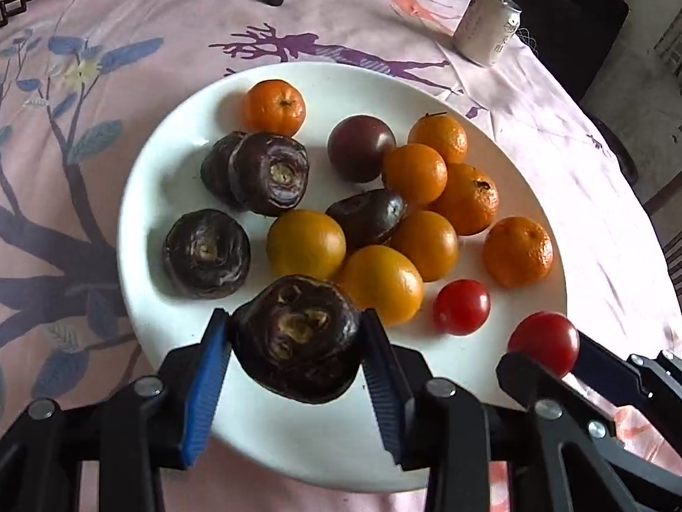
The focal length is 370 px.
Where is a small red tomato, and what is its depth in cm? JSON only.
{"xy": [461, 306], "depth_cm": 16.7}
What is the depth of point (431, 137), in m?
0.218
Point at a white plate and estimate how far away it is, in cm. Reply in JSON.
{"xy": [185, 153], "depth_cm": 19.6}
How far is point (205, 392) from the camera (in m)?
0.085
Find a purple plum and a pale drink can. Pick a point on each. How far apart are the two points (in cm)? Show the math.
Purple plum: at (361, 147), depth ≈ 20.1 cm
Pale drink can: at (488, 27), depth ≈ 34.2 cm
Offset across the image ≈ 26.1 cm
Depth offset = 34.2 − 20.1 = 14.1 cm
Straight-line distance = √(offset across the image² + depth offset²) = √(26.1² + 14.1²) = 29.7 cm
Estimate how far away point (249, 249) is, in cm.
17.0
